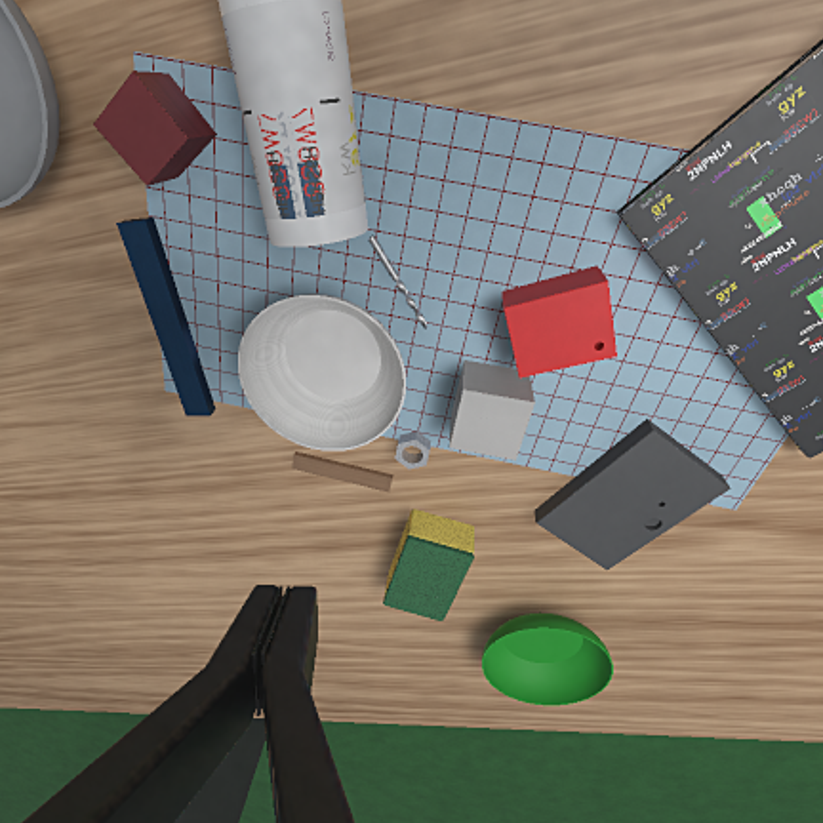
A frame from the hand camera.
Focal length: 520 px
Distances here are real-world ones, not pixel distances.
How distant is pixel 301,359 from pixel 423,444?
Around 5 inches
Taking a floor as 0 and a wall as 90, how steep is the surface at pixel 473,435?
Around 0°
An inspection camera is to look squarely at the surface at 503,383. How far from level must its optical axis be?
Around 0°
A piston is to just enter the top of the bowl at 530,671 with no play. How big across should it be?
Around 5 inches
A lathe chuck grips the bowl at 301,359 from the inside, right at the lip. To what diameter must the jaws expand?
Around 4 inches
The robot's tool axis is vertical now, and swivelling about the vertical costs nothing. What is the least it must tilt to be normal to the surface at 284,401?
Around 57°
